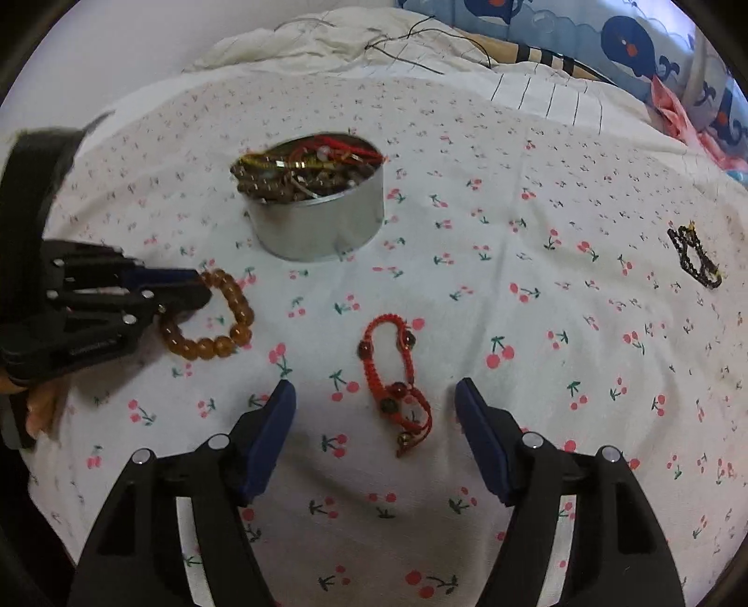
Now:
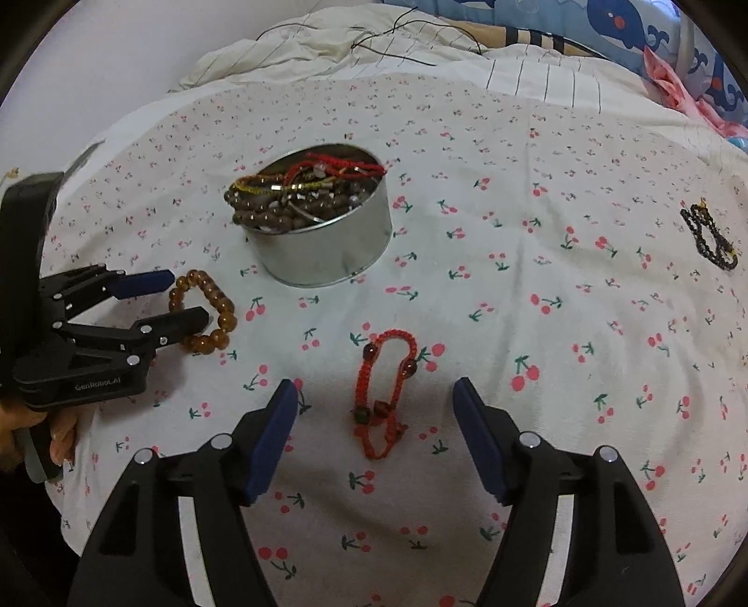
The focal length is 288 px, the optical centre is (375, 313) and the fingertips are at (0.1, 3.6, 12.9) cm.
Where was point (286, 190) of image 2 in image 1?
[290, 167]
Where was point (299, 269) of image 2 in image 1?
[293, 244]
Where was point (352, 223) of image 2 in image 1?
[348, 206]
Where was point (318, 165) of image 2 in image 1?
[322, 148]
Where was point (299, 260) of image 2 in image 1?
[293, 236]
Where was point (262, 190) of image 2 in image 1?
[268, 165]
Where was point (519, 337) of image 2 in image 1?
[496, 320]
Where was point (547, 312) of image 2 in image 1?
[525, 301]
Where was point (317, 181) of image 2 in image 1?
[319, 163]
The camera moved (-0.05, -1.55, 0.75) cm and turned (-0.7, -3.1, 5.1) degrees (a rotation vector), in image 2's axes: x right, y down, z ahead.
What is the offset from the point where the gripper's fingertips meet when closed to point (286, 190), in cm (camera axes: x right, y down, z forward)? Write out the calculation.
Match in image 1: (290, 167)
Lens distortion: too large to triangulate
Depth ≈ 14.4 cm
Right of the camera ≈ -5.0 cm
Down from the camera ≈ -6.8 cm
Offset = (right, down, depth) - fingertips = (-5.0, -6.8, 14.4) - (0.1, 3.6, 12.9) = (-5.1, -10.4, 1.5) cm
Would closing now pinch that exact spot? no
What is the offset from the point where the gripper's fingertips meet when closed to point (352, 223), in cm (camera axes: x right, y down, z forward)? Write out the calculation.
Match in image 1: (348, 206)
Lens distortion: too large to triangulate
Depth ≈ 14.8 cm
Right of the camera ≈ -1.2 cm
Down from the camera ≈ -4.8 cm
Offset = (right, down, depth) - fingertips = (-1.2, -4.8, 14.8) - (0.1, 3.6, 12.9) = (-1.3, -8.4, 1.9) cm
Would closing now pinch that exact spot? no
